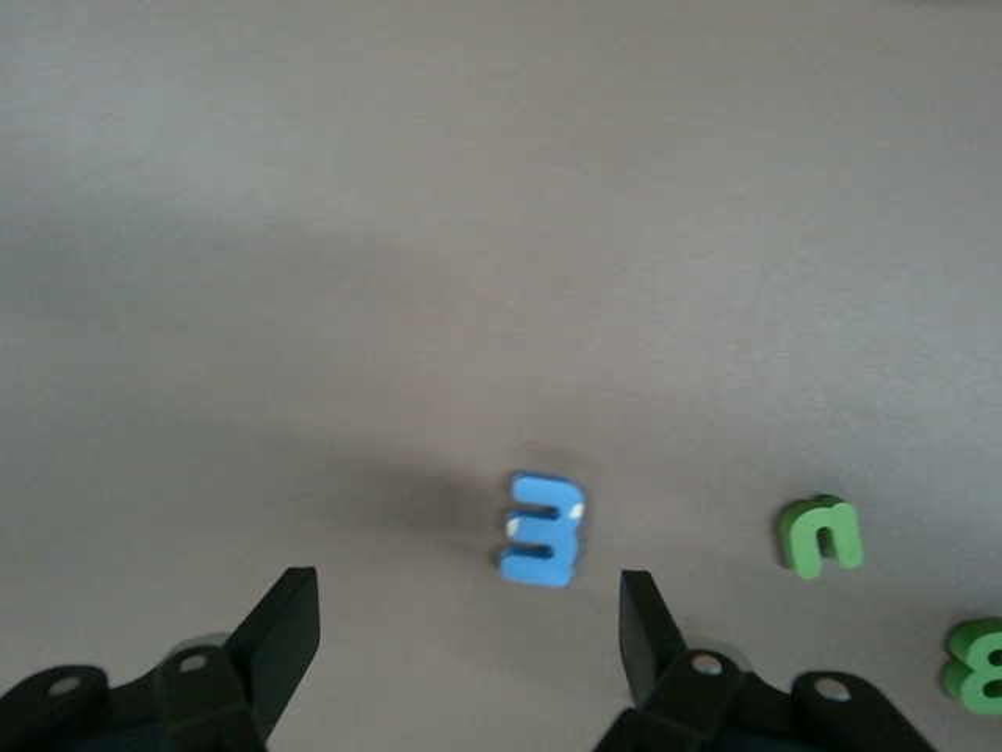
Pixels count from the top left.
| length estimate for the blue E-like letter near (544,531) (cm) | 3.8 |
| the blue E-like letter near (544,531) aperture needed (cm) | 2.4 |
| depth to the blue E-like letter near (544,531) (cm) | 20.2 |
